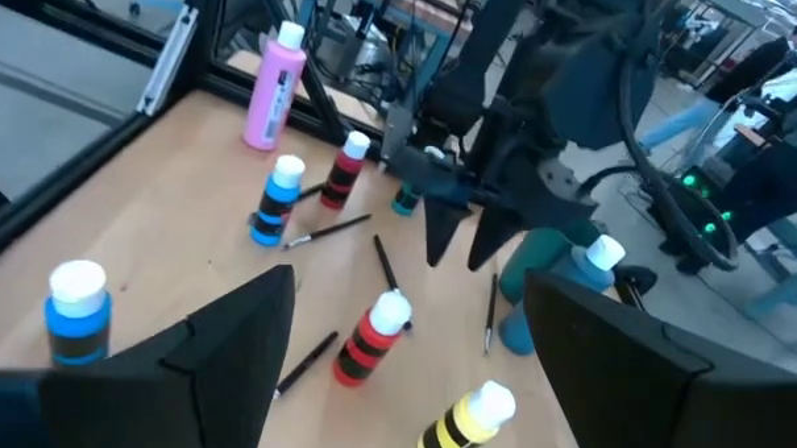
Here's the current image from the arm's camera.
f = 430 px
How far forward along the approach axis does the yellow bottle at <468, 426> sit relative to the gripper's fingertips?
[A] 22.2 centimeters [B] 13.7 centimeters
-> [B] 13.7 centimeters
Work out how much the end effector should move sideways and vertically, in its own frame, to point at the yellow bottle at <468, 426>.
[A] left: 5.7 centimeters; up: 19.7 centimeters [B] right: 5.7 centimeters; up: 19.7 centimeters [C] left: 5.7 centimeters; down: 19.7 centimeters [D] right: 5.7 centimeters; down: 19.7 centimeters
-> [D] right: 5.7 centimeters; down: 19.7 centimeters
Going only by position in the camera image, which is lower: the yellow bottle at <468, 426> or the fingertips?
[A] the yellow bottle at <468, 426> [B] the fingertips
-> [A] the yellow bottle at <468, 426>
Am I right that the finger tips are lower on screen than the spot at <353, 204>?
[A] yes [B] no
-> [A] yes
